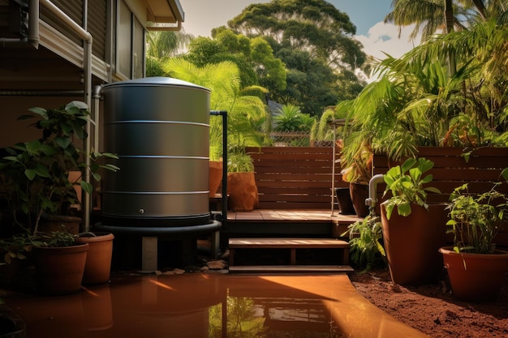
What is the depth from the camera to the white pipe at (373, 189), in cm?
503.1
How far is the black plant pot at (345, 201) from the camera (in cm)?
668.8
